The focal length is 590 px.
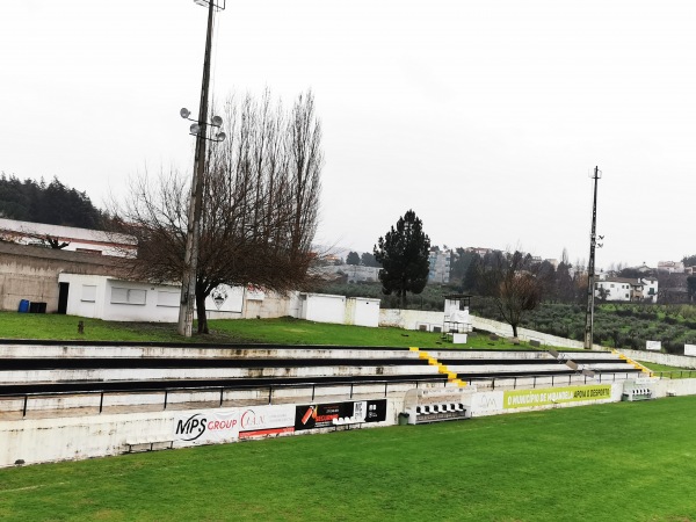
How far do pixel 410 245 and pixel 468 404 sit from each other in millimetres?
37598

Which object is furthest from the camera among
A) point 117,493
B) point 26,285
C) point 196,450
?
point 26,285

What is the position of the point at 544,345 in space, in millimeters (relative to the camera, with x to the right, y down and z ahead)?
(17546, 7505, 52750)

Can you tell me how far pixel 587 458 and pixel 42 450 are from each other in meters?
15.9

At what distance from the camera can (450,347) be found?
38625 millimetres

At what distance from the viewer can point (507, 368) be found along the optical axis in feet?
115

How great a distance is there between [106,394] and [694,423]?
84.8 ft

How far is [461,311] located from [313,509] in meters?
33.7

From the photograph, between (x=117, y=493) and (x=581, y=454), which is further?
(x=581, y=454)

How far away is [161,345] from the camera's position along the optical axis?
22500 millimetres

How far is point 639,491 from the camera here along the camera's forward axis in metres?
15.8

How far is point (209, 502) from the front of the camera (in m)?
12.2

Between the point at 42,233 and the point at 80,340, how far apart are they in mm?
45507

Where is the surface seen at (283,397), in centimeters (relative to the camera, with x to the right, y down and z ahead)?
(-228, 483, 2094)

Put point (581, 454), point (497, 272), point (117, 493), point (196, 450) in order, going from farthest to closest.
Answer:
point (497, 272) > point (581, 454) > point (196, 450) > point (117, 493)

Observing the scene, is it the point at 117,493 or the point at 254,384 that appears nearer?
the point at 117,493

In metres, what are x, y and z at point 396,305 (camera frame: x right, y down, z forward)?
(4.88, 4.52, 59.88)

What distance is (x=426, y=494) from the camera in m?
14.1

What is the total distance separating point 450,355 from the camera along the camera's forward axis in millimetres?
33750

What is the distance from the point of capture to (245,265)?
86.9ft

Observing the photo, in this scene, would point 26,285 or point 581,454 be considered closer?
point 581,454

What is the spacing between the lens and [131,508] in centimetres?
1146

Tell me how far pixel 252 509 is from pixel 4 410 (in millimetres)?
7377
